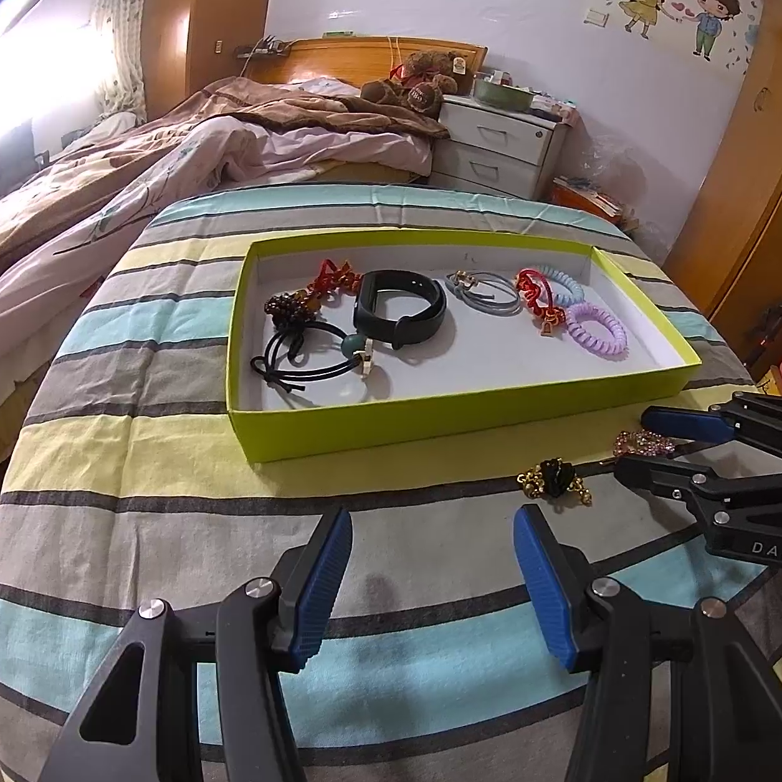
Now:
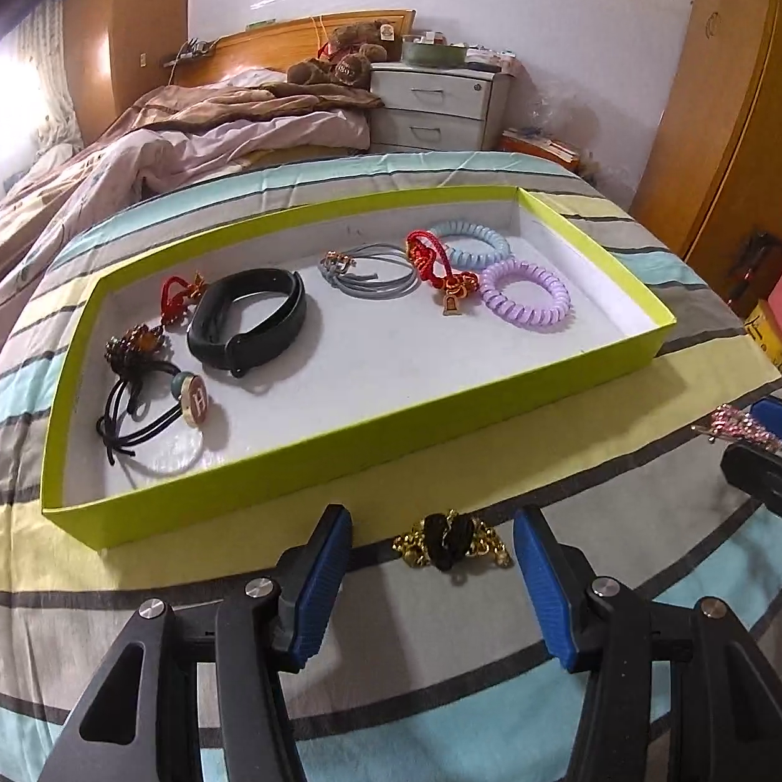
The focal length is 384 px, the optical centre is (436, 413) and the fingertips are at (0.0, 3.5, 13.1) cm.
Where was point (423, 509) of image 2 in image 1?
[534, 460]
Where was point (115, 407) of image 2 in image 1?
[274, 352]
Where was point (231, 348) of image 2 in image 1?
[400, 325]
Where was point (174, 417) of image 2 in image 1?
[354, 366]
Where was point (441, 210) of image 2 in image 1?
[534, 255]
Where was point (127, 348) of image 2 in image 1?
[299, 305]
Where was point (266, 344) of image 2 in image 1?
[423, 329]
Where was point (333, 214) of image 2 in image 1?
[455, 241]
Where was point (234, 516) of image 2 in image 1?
[391, 448]
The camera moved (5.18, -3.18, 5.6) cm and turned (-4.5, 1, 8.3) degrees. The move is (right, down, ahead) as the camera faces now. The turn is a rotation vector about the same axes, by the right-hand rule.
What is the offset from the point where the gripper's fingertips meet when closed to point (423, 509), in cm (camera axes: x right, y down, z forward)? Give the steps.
Same point in image 1: (534, 460)
Lens distortion: small
Corrected for the turn = (534, 460) rotated by (4.5, -1, -8.3) degrees = (530, 416)
Shift in x = 530 - 423 = 107 px
Pixels from centre = 530 - 436 = 94 px
Depth = (focal length * move right - pixels from centre * move ahead) / shift = (384 * 5.18 - 94 * 5.6) / 107 = (1989.12 - 526.4) / 107 = 1462.72 / 107 = 13.7 cm
Right of the camera = (x - centre x) * depth / focal length = (423 - 436) * 13.7 / 384 = -0.5 cm
Down from the camera = (y - centre y) * depth / focal length = (509 - 413) * 13.7 / 384 = 3.4 cm
From the fingertips = (right, down, depth) - fingertips = (-0.5, 3.4, 13.7) - (0.0, 3.5, 13.1) = (-0.5, -0.1, 0.6) cm
Between the fingers? maybe
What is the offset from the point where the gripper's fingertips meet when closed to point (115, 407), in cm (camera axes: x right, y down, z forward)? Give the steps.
Same point in image 1: (274, 352)
Lens distortion: too large to triangulate
Depth ~ 12.9 cm
Right of the camera ~ -14.6 cm
Down from the camera ~ -0.3 cm
From the fingertips = (right, down, depth) - fingertips = (-14.6, -0.3, 12.9) - (0.0, 3.5, 13.1) = (-14.6, -3.8, -0.2) cm
Between the fingers? no
